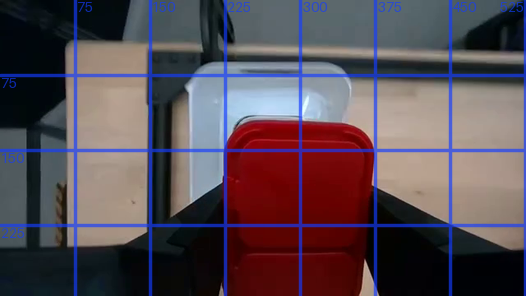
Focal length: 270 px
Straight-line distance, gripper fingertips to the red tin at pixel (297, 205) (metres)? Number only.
0.023
